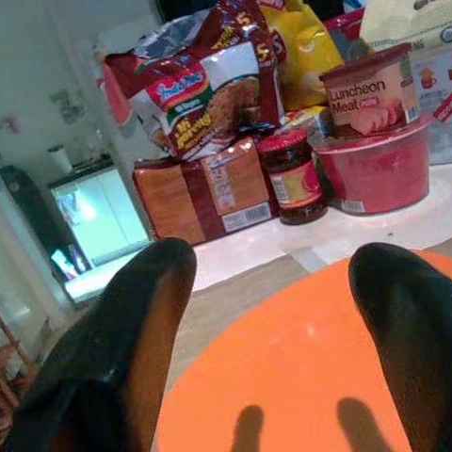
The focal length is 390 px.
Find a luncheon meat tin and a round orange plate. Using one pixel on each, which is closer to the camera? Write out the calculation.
Luncheon meat tin: at (370, 93), depth ≈ 39.7 cm
Round orange plate: at (314, 377), depth ≈ 23.3 cm
Comparison: 23.3 < 39.7
Closer: round orange plate
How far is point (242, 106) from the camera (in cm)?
47.5
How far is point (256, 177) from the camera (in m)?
0.50
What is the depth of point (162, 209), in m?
0.50
